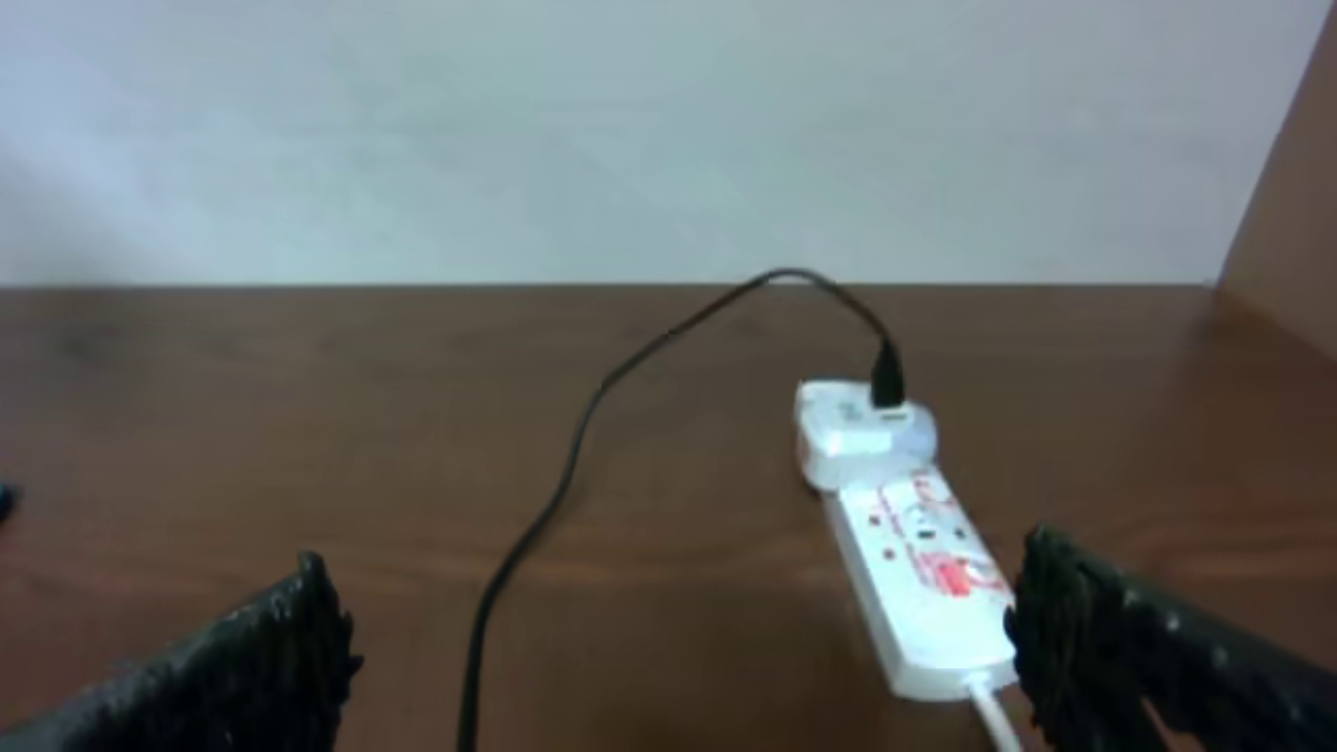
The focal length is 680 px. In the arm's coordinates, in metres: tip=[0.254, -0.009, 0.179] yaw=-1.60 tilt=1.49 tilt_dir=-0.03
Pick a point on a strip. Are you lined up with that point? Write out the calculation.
Strip: at (911, 548)
Going straight down, the gripper lands: below the picture
Gap right in the picture ≈ 0.117 m
Gap up in the picture ≈ 0.169 m
Picture right, in the arm's axes = (cos(yaw), sin(yaw)) = (cos(-1.60), sin(-1.60)) = (-0.029, -1.000)
Picture up, in the arm's axes = (-sin(yaw), cos(yaw)) = (1.000, -0.029)
Move = gap right * picture right + gap up * picture up = 0.117 * (-0.029, -1.000) + 0.169 * (1.000, -0.029) = (0.166, -0.122) m
New position = tip + move = (0.254, -0.009) + (0.166, -0.122) = (0.420, -0.131) m
Length of the move = sqrt(0.166^2 + (-0.122)^2) = 0.206 m
Lined up (within 0.02 m)? 0.206 >= 0.02, so no
